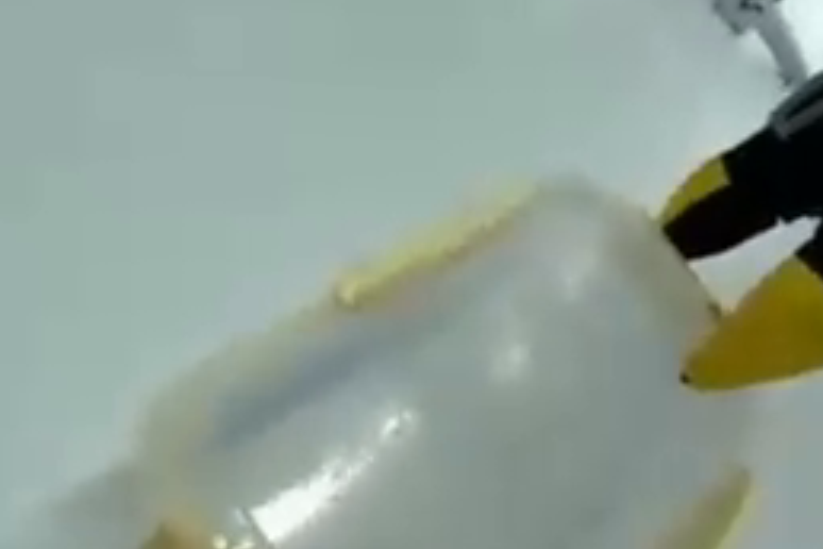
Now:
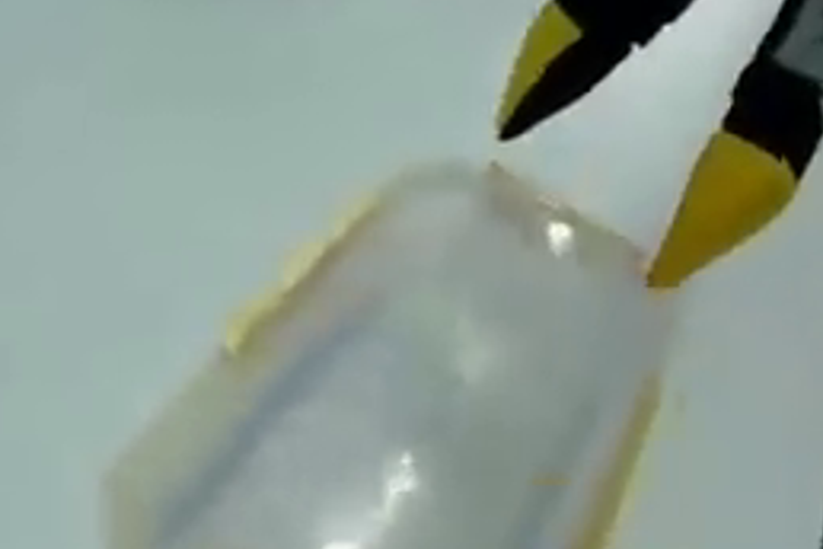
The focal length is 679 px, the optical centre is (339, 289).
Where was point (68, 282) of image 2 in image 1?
[162, 169]
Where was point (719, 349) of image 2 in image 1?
[750, 467]
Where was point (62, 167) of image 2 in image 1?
[189, 53]
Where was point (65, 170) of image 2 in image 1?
[192, 57]
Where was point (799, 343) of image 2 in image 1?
[817, 488]
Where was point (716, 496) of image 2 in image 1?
out of view
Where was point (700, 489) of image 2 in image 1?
out of view
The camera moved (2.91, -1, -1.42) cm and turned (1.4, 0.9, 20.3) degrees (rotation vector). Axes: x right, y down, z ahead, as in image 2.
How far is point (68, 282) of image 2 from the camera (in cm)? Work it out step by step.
In image 1: (162, 169)
Lens distortion: too large to triangulate
Estimated depth ≈ 25.9 cm
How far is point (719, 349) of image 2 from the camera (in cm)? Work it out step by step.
In image 1: (750, 467)
Lens distortion: too large to triangulate
Estimated depth ≈ 29.8 cm
